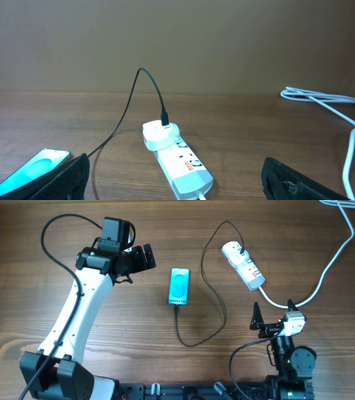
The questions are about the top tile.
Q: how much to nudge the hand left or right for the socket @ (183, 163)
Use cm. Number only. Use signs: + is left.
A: -1.2
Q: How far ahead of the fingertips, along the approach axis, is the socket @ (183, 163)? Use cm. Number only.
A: 16.6
